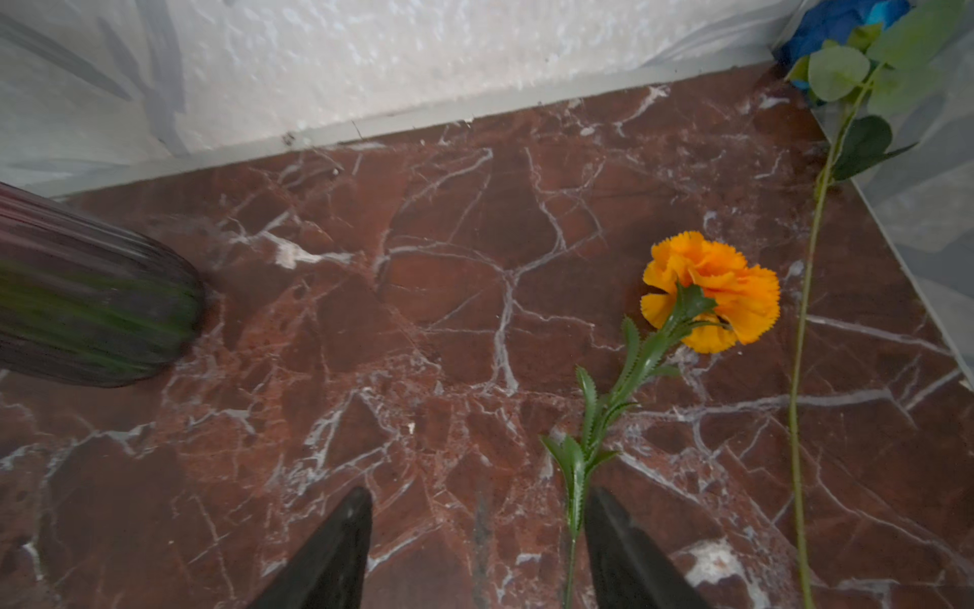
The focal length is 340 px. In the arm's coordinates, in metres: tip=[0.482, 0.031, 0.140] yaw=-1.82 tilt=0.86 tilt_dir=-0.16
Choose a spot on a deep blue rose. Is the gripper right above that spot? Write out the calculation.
Deep blue rose: pixel (839, 21)
Where the gripper would land: (499, 477)
Error right in the image ≈ 0.261 m
Error up in the image ≈ 0.291 m
Image right, in the arm's axes = (cos(yaw), sin(yaw)) = (cos(-1.82), sin(-1.82)) = (-0.247, -0.969)
Image up, in the arm's axes = (-sin(yaw), cos(yaw)) = (0.969, -0.247)
Move = error right · image right + error up · image up = 0.261 · (-0.247, -0.969) + 0.291 · (0.969, -0.247) = (0.218, -0.325) m
Target = tip + move = (0.482, 0.031) + (0.218, -0.325) = (0.700, -0.294) m
Length of the move = √(0.218² + (-0.325)²) = 0.391 m
Lined up (within 0.02 m)? 0.391 ≥ 0.02, so no
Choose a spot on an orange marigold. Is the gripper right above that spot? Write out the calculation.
Orange marigold: pixel (711, 292)
Where the gripper would land: (499, 477)
Error right in the image ≈ 0.127 m
Error up in the image ≈ 0.093 m
Image right, in the arm's axes = (cos(yaw), sin(yaw)) = (cos(-1.82), sin(-1.82)) = (-0.247, -0.969)
Image up, in the arm's axes = (-sin(yaw), cos(yaw)) = (0.969, -0.247)
Move = error right · image right + error up · image up = 0.127 · (-0.247, -0.969) + 0.093 · (0.969, -0.247) = (0.059, -0.146) m
Target = tip + move = (0.482, 0.031) + (0.059, -0.146) = (0.541, -0.115) m
Length of the move = √(0.059² + (-0.146)²) = 0.157 m
Lined up (within 0.02 m)? 0.157 ≥ 0.02, so no
